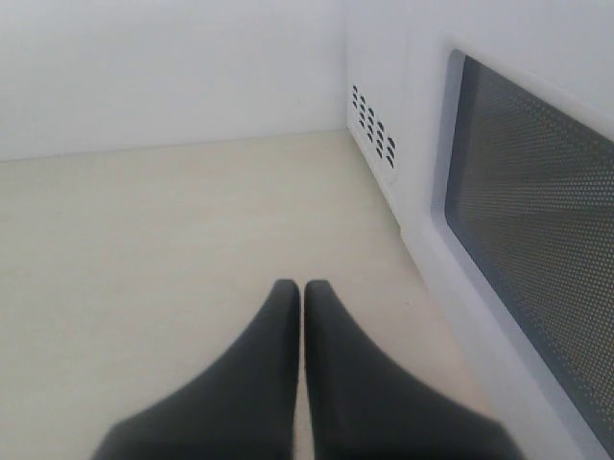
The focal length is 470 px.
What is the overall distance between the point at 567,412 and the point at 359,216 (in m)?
0.294

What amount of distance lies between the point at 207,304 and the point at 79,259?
0.152 m

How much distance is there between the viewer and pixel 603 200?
18.9cm

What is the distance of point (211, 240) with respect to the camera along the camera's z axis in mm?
474

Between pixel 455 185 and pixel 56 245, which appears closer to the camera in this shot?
pixel 455 185

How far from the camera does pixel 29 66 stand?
1.843ft

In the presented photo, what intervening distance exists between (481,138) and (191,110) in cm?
42.8

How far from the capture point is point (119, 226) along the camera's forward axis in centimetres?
50.3

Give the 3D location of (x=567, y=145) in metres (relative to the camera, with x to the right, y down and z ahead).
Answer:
(0.113, -0.027, 0.205)

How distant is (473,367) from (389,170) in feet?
0.675

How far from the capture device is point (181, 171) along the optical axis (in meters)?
0.604

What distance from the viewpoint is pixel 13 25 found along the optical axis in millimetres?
533

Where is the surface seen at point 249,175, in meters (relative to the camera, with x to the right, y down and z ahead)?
(-0.069, -0.041, 0.584)

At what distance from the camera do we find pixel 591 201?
0.644ft

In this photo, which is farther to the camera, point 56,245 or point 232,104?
point 232,104

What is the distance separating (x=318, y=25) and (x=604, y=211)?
0.460m

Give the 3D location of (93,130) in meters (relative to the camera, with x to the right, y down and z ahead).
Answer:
(-0.275, -0.101, 0.618)

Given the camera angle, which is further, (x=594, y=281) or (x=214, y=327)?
(x=214, y=327)

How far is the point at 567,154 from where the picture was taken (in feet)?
0.677

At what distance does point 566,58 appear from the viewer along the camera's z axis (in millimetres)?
191

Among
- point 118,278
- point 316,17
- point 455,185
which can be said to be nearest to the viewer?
point 455,185

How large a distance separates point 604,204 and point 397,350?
19.6cm

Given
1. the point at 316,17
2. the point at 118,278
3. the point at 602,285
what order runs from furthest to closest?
the point at 316,17
the point at 118,278
the point at 602,285
